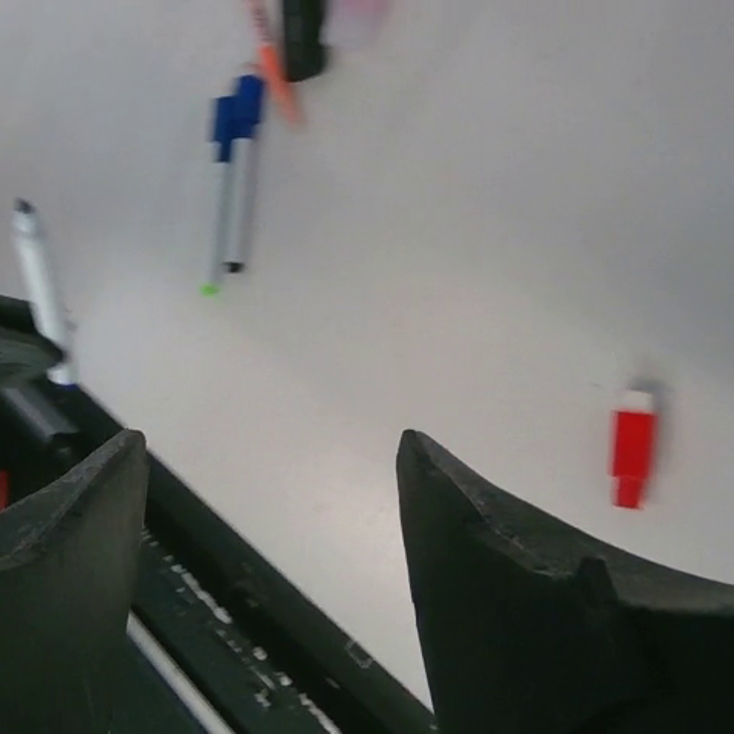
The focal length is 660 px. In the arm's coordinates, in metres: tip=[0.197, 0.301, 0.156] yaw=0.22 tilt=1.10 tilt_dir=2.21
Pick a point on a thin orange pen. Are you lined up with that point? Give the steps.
Thin orange pen: at (268, 57)
Spot straight below the gripper: (504, 425)
Gap right in the image ≈ -0.120 m
Gap up in the image ≈ 0.192 m
Image right, in the arm's axes = (cos(yaw), sin(yaw)) = (cos(0.22), sin(0.22)) = (0.976, 0.218)
Image up, in the arm's axes = (-sin(yaw), cos(yaw)) = (-0.218, 0.976)
Move = gap right × image right + gap up × image up = -0.120 × (0.976, 0.218) + 0.192 × (-0.218, 0.976) = (-0.159, 0.161) m
Target = tip + move = (0.197, 0.301) + (-0.159, 0.161) = (0.038, 0.462) m
Length of the move = √((-0.159)² + 0.161²) = 0.226 m
Lined up (within 0.02 m)? 0.226 ≥ 0.02, so no
